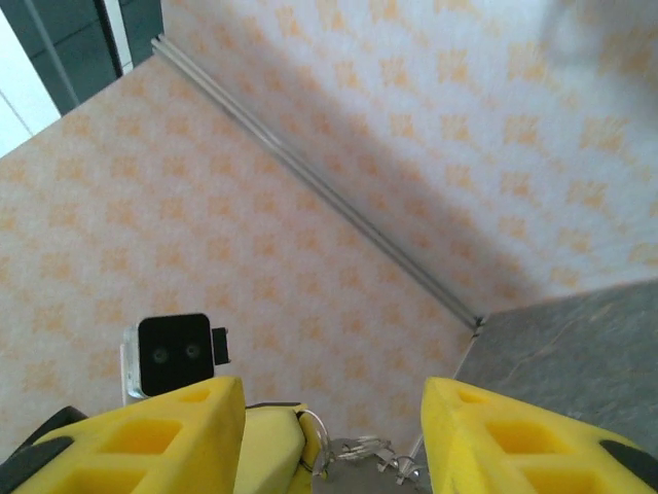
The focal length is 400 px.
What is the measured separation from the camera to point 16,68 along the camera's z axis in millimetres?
2017

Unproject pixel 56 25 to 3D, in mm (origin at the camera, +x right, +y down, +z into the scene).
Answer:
(-1804, -1421, 2595)

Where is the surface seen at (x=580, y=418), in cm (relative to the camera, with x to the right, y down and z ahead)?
(30.8, 21.7, 49.5)

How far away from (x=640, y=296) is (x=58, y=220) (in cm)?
96.3

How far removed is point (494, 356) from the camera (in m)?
0.74

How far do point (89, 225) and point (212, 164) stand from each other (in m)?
0.26

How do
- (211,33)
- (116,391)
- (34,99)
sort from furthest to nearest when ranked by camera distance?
1. (34,99)
2. (211,33)
3. (116,391)

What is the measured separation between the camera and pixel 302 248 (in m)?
0.87

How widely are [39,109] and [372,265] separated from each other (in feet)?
7.95

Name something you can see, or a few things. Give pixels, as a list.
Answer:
- ring (358, 450)

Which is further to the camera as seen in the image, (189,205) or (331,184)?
(331,184)

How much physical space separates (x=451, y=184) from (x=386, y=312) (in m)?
0.34

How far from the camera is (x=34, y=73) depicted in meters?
2.13

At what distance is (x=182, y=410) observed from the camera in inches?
2.87

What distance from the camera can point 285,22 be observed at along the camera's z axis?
0.65 meters

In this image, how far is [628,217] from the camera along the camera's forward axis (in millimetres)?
526

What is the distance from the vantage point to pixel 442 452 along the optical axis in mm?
78

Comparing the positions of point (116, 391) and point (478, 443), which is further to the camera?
point (116, 391)
